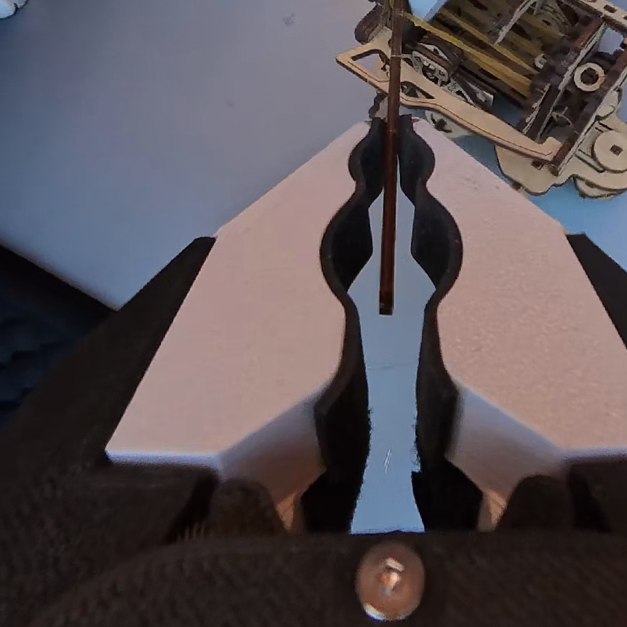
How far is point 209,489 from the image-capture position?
70 mm

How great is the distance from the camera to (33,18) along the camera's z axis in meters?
0.284

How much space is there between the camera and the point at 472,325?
8.0 centimetres

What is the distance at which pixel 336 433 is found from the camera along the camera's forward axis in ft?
0.257

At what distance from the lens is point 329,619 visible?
0.182 ft

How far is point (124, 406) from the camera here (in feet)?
0.255

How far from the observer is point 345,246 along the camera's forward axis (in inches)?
3.94

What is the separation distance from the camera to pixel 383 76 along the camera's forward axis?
0.176 m

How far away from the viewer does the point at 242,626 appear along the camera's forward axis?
5.6 cm
